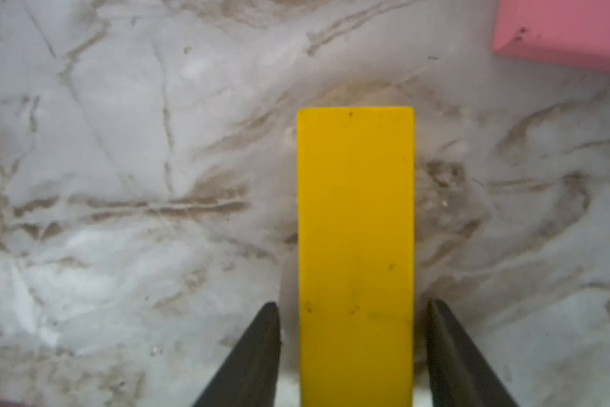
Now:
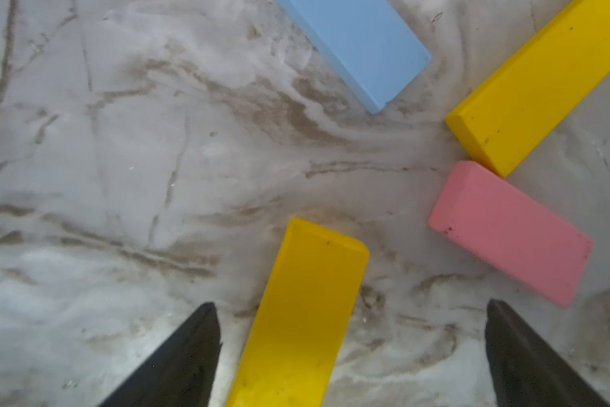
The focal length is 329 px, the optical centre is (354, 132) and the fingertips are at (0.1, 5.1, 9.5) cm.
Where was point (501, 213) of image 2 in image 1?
out of view
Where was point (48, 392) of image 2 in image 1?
[140, 362]
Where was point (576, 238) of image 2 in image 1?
out of view
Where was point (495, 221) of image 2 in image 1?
out of view
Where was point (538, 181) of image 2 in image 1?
out of view
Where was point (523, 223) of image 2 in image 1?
out of view
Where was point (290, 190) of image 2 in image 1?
[296, 79]
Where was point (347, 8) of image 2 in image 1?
out of view
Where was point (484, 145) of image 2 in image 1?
out of view
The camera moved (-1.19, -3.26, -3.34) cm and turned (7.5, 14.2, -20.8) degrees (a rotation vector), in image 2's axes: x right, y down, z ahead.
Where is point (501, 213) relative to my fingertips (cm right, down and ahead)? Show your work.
In image 1: out of view, so can't triangulate
Estimated depth ≈ 12.4 cm
Right of the camera ≈ 5.6 cm
Down from the camera ≈ 2.9 cm
From the fingertips = (right, down, depth) - fingertips = (5.6, 2.9, 12.4) - (0.1, 5.1, 9.5) = (5.5, -2.2, 2.9) cm
Would the fingertips close on that exact spot? no
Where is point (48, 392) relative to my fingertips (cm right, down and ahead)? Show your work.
In image 1: (140, 362)
Lens distortion: small
With the camera's turn undone = (140, 362) rotated by (-7.5, -14.2, 20.8) degrees = (-155, 363)
Shift in x = -155 - 48 = -203 px
Pixels from centre = -155 - 354 = -509 px
Depth = (focal length × move right - pixels from centre × move ahead) / shift = (329 × (-1.19) - (-509) × (-3.34)) / (-203) = (-391.51 - 1700.06) / (-203) = -2091.57 / (-203) = 10.3 cm
Right of the camera ≈ -9.6 cm
Down from the camera ≈ 7.6 cm
From the fingertips = (right, down, depth) - fingertips = (-9.6, 7.6, 10.3) - (0.1, 5.1, 9.5) = (-9.7, 2.5, 0.8) cm
Would the fingertips close on that exact spot? no
